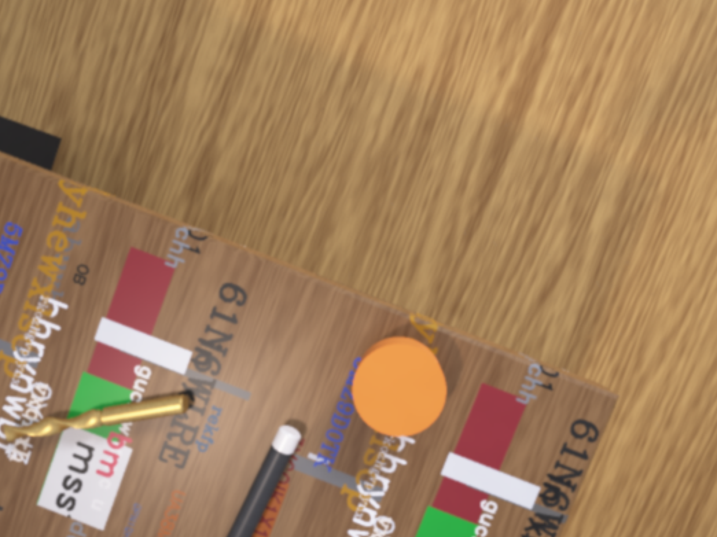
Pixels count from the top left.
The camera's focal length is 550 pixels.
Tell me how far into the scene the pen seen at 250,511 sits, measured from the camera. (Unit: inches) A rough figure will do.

10 inches

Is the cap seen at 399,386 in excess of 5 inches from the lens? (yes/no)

yes

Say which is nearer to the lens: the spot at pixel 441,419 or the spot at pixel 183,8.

the spot at pixel 441,419

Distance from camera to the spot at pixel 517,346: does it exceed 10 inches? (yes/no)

yes

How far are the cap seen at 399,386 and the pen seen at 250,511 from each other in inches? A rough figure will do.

4 inches

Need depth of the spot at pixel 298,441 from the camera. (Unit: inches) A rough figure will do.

10 inches

